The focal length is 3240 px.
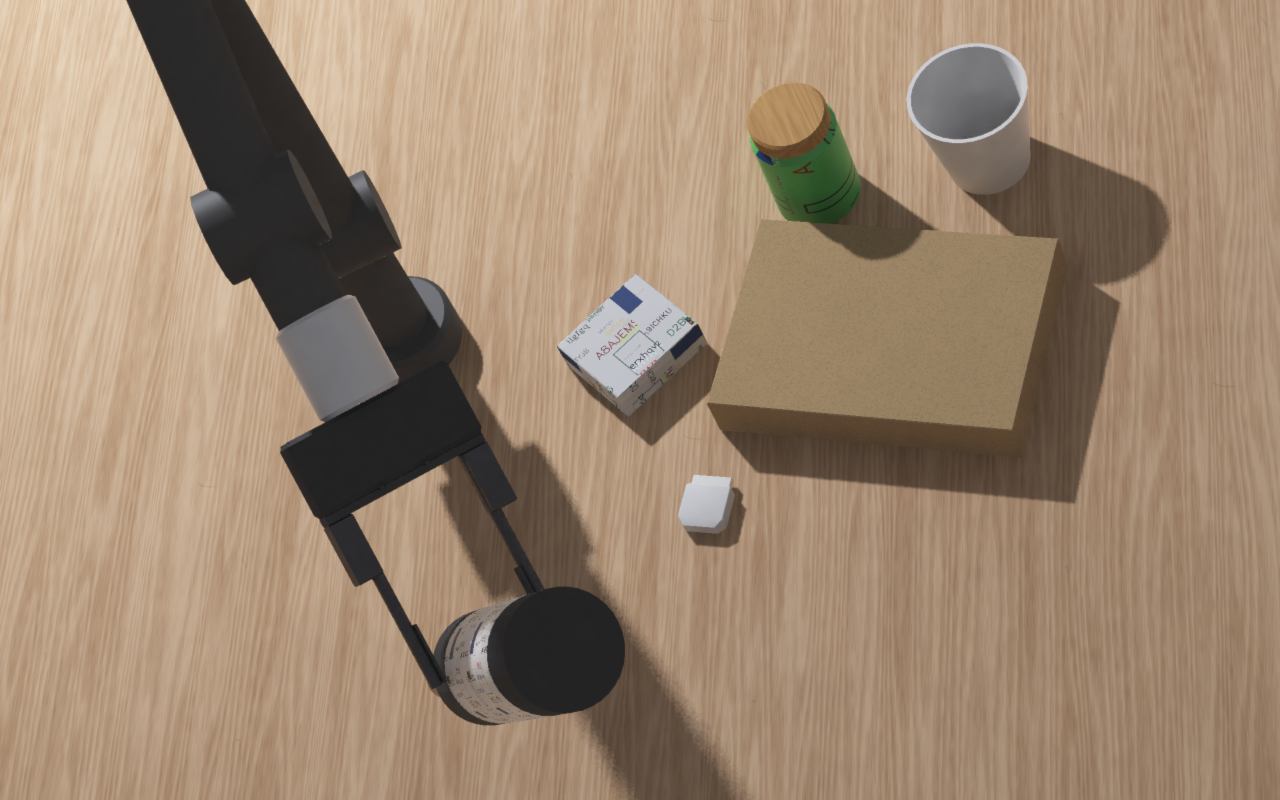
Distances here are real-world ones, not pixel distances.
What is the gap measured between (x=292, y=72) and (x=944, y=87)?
0.58m

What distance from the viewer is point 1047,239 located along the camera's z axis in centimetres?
232.1

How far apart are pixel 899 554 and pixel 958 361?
14.4cm

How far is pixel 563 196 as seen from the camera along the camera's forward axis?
2516mm

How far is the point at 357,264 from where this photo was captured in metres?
2.34

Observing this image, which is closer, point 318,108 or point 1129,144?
point 1129,144

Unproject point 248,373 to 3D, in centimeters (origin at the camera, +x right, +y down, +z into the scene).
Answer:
(-30.3, -2.1, 251.3)

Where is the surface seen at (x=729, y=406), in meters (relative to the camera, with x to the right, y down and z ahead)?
(0.064, 0.005, 2.325)

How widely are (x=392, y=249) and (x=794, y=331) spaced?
296 mm

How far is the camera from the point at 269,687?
92.76 inches

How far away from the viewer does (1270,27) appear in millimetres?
2410

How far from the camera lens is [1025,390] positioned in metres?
2.27

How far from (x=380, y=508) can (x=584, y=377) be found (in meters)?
0.18

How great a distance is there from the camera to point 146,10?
204.7 centimetres

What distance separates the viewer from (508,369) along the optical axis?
96.24 inches

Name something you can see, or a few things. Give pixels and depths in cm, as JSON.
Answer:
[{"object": "cup", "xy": [974, 115], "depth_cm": 242.2}, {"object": "bottle", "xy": [530, 657], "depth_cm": 193.8}]

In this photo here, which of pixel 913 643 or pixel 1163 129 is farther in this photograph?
pixel 1163 129

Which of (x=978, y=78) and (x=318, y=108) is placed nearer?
(x=978, y=78)
